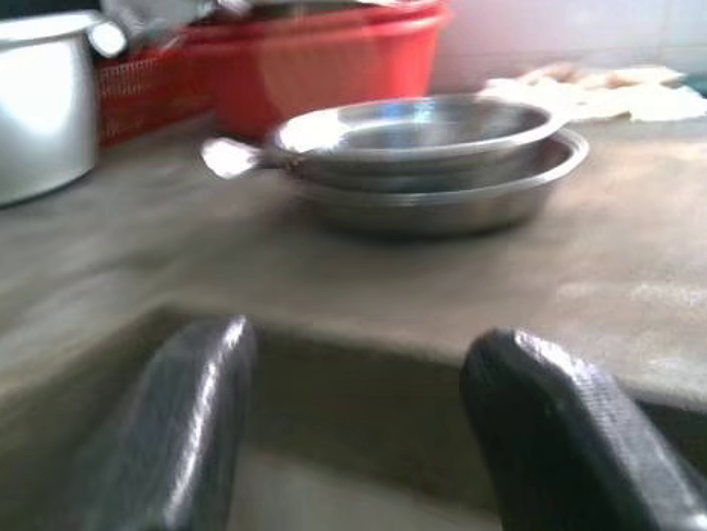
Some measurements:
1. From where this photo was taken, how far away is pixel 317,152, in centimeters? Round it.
approx. 30 centimeters
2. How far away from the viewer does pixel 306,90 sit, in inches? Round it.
approx. 21 inches
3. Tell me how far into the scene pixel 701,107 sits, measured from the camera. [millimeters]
approx. 548 millimeters
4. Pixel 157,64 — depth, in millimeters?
approx. 668 millimeters
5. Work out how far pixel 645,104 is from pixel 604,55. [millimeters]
approx. 145 millimeters
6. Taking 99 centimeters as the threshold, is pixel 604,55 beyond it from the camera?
no
